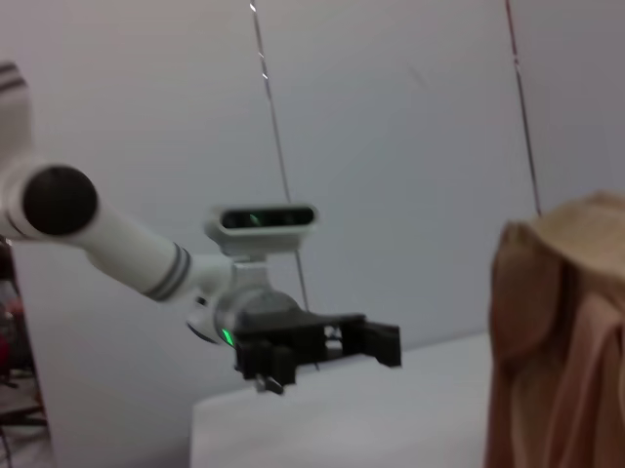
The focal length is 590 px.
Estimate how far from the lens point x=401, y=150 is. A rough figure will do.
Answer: ~94 cm
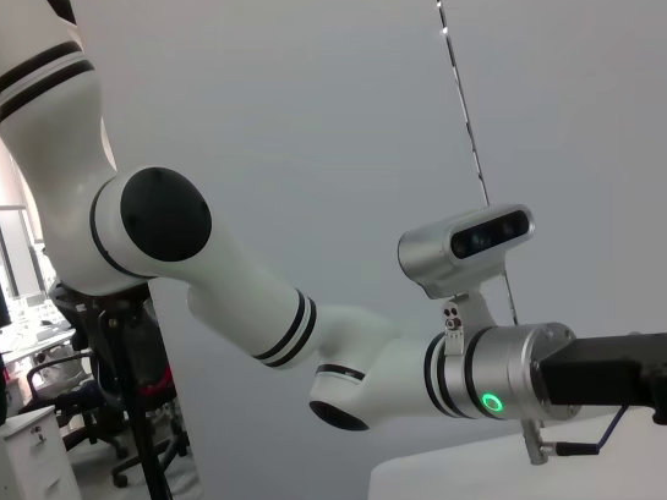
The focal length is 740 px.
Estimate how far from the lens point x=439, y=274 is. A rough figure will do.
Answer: ~50 cm
